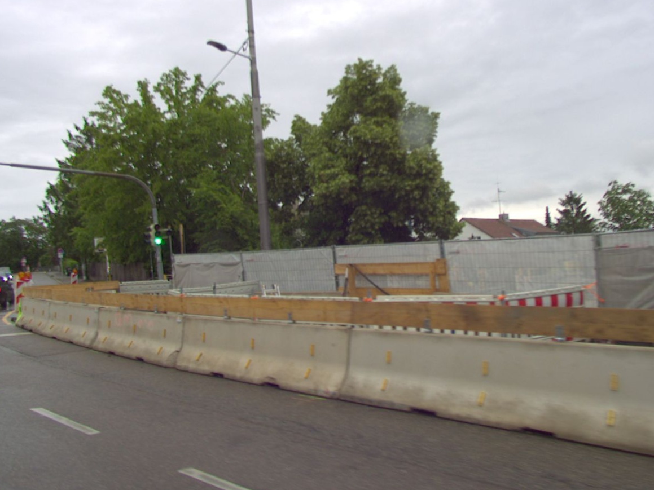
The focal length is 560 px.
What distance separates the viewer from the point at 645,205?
3463 centimetres

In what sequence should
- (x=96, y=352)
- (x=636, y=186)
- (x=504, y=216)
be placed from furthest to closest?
(x=504, y=216), (x=636, y=186), (x=96, y=352)

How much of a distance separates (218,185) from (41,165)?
7064 mm

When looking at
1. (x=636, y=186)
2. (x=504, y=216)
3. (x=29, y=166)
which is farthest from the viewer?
(x=504, y=216)

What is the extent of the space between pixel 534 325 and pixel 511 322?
212 mm

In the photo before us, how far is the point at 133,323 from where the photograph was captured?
1033 cm

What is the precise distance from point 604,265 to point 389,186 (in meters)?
7.44

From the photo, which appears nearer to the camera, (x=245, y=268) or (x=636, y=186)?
(x=245, y=268)

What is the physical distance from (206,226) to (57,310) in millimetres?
16220

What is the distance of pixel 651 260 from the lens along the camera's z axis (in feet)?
31.5

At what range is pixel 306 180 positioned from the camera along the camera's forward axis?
19462mm

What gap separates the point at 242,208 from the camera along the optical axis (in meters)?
24.6

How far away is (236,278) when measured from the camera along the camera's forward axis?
57.5 ft

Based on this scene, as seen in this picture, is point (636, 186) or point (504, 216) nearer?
point (636, 186)

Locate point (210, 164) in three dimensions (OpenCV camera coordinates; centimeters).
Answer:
(-647, -429, 3137)

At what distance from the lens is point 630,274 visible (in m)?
9.85

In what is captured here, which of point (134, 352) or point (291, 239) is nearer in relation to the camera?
point (134, 352)

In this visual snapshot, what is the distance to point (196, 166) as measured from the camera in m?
26.8

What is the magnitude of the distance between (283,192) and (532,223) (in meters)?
65.7

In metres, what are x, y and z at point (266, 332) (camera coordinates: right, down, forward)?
(-0.83, 1.17, 7.64)

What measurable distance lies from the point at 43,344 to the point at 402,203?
11.5 m

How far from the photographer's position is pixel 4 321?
1768cm

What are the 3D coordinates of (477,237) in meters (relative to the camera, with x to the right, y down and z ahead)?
(3.21, -0.16, 12.10)
